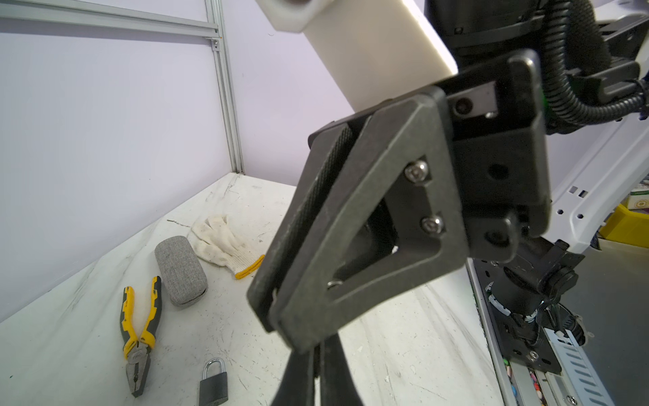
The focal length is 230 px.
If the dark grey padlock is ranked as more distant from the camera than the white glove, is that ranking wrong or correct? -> wrong
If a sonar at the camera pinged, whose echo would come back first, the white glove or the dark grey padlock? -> the dark grey padlock
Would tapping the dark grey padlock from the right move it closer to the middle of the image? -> no
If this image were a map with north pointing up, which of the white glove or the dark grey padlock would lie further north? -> the white glove
